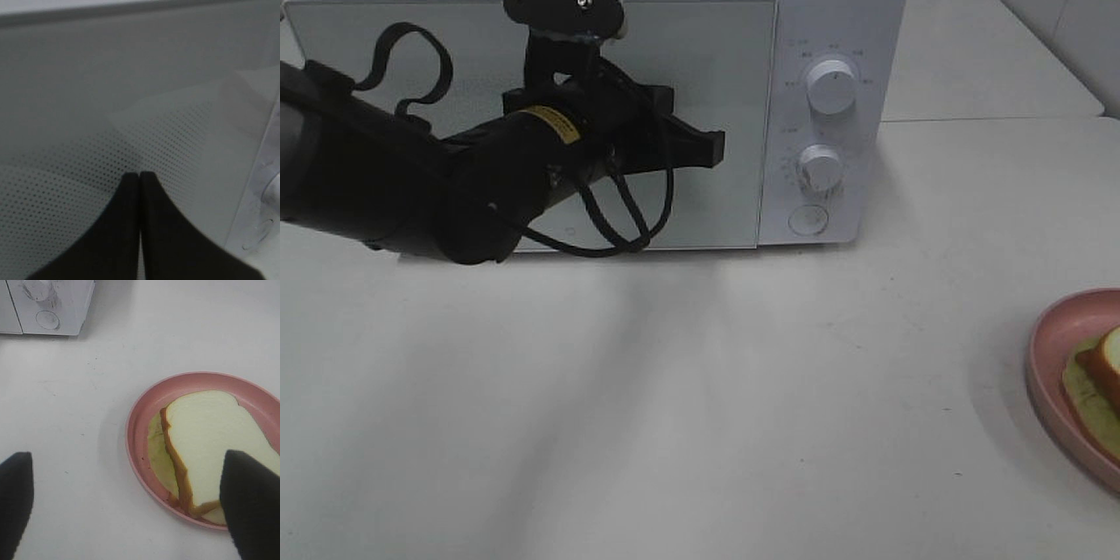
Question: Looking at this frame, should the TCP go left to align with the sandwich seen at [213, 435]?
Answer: no

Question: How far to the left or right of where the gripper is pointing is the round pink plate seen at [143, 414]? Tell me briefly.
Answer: Probably 27mm to the right.

